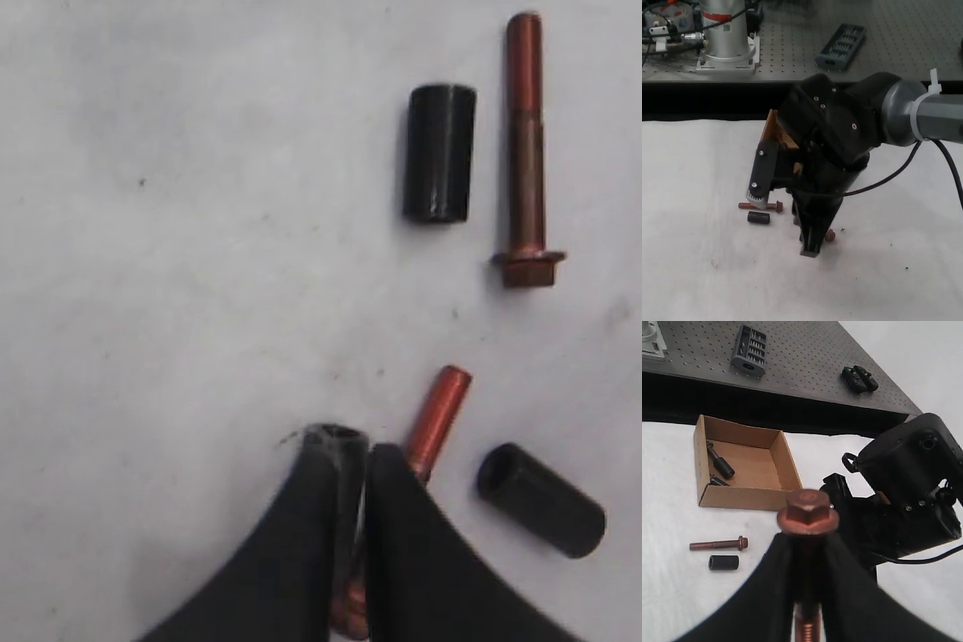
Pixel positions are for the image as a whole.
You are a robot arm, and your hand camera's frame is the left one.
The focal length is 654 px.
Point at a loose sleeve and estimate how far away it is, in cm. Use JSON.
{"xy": [540, 501], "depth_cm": 19.3}
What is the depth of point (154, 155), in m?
0.169
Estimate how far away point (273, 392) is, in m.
0.184
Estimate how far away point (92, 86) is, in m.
0.163
